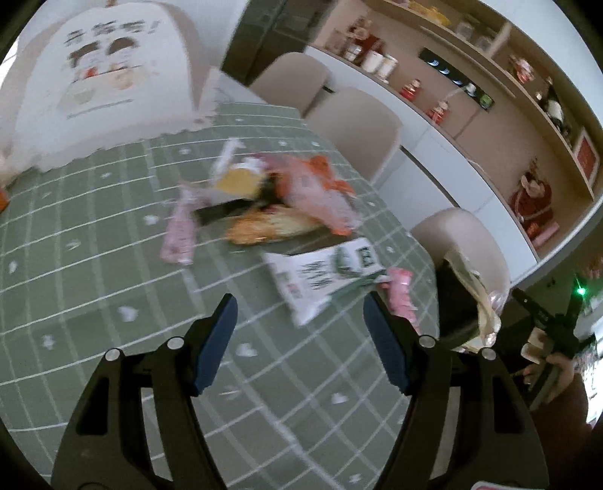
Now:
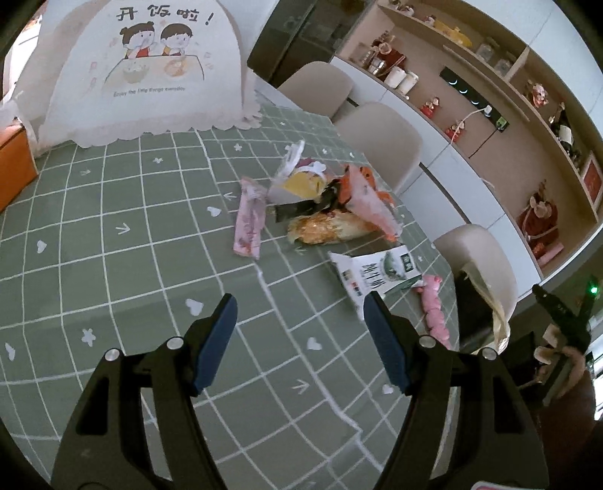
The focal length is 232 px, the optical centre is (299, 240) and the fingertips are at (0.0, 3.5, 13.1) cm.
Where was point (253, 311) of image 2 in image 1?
[180, 317]
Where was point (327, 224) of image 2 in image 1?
[263, 222]
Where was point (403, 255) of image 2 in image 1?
[361, 249]
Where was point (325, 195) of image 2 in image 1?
[259, 192]
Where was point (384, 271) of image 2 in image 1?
[334, 268]
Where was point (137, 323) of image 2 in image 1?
[85, 329]
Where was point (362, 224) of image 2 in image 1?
[306, 219]
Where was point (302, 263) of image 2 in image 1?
[237, 265]
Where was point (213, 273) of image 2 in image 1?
[142, 281]
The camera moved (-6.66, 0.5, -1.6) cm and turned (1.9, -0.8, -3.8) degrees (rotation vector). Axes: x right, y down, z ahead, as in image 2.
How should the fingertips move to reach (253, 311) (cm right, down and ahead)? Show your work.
Same point in image 1: (180, 317)
Lens distortion: too large to triangulate
Estimated depth ≈ 19.5 cm
Right of the camera ≈ -4.0 cm
Down from the camera ≈ 6.3 cm
Offset = (right, down, depth) - fingertips = (-4.0, 6.3, 19.5) - (0.0, 3.5, 13.1) = (-4.0, 2.8, 6.4) cm
Would closing now pinch that exact spot? no
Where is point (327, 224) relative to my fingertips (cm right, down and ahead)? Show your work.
Same point in image 1: (263, 222)
Lens distortion: small
Without the rotation = (263, 222) rotated by (-1.9, 0.8, 3.8) degrees = (267, 228)
Parallax in x = 267 - 327 = -60 px
Pixels from centre = 267 - 299 = -32 px
Depth = (focal length · move right - pixels from centre · move ahead) / parallax = (232 · (-6.66) - (-32) · (-1.6)) / (-60) = (-1545.12 - 51.2) / (-60) = -1596.32 / (-60) = 26.6 cm
Right of the camera = (x - centre x) · depth / focal length = (327 - 299) · 26.6 / 232 = 3.2 cm
Down from the camera = (y - centre y) · depth / focal length = (224 - 240) · 26.6 / 232 = -1.8 cm
Offset = (right, down, depth) - fingertips = (3.2, -1.8, 26.6) - (0.0, 3.5, 13.1) = (3.2, -5.3, 13.5) cm
Would closing now pinch that exact spot? no
